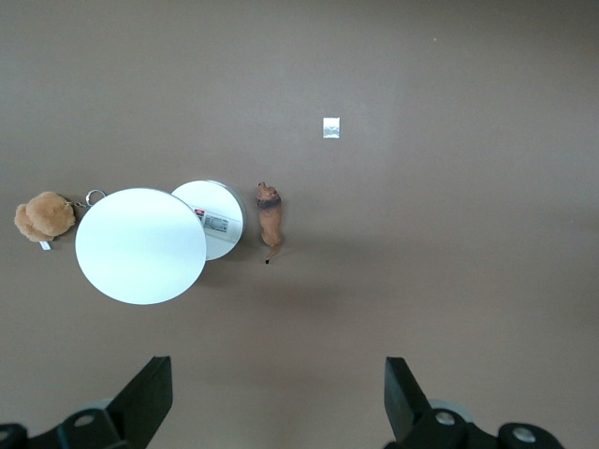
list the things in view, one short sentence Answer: A fluffy tan keyring, two round white items, a brown animal figure, a small shiny square and two black gripper fingers.
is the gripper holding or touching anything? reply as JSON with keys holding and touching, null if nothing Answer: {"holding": null, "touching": null}
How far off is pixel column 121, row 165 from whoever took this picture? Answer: 54.2 cm.
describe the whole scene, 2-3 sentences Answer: A plain brownish-grey surface seen from above, with a few objects grouped left of centre: a fluffy tan item with a metal ring, two overlapping round white items and a small brown animal figure. A small shiny square sits on its own further up. Two dark gripper fingers show at the bottom edge.
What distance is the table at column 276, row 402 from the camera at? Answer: 61.6 cm.
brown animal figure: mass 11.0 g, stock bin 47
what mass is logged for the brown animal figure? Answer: 11.0 g
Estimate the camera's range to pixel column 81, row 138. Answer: 53.4 cm.
